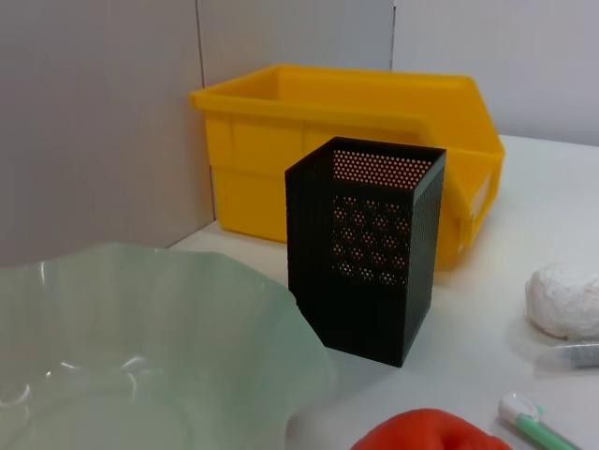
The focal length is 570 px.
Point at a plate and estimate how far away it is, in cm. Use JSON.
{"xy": [139, 328], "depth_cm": 33.1}
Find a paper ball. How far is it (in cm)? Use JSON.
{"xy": [564, 299], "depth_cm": 32.6}
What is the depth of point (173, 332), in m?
0.326
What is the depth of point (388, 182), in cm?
35.4
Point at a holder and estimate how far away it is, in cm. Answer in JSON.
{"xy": [370, 249], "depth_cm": 30.1}
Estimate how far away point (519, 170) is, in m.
0.608
